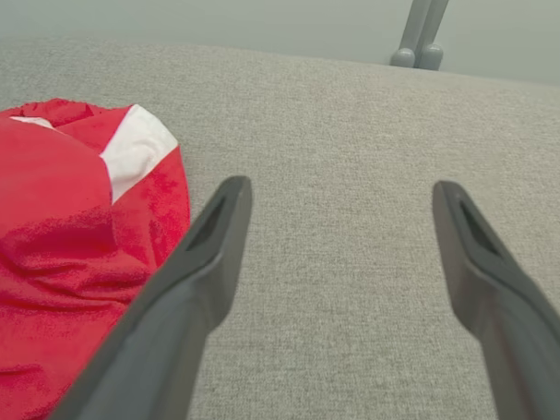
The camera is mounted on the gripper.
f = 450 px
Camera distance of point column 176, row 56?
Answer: About 15.3 inches.
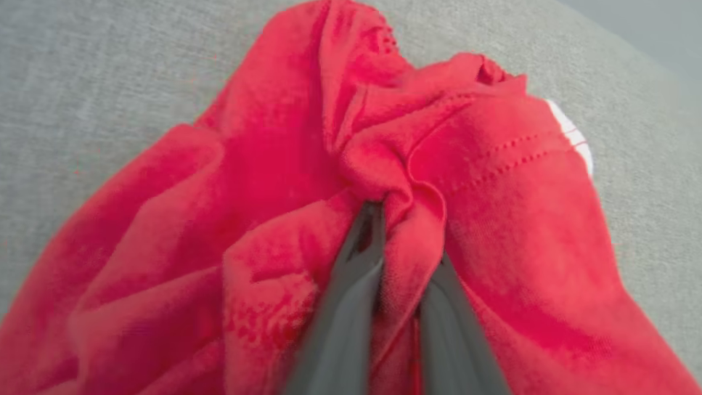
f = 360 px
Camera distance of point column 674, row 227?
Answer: About 7.1 inches.
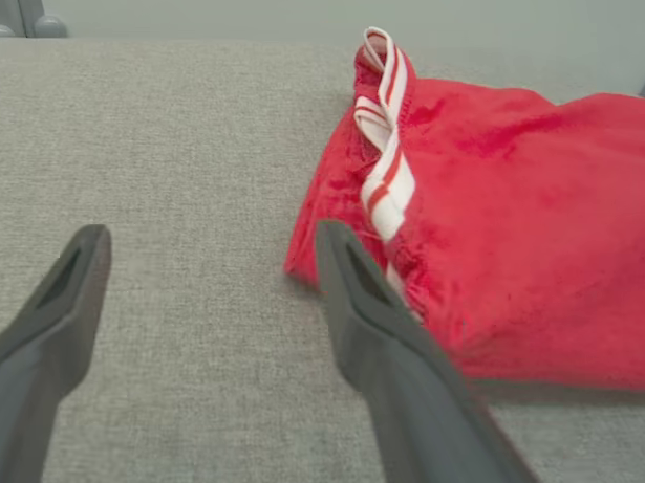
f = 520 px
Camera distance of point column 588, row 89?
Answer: About 15.0 inches.
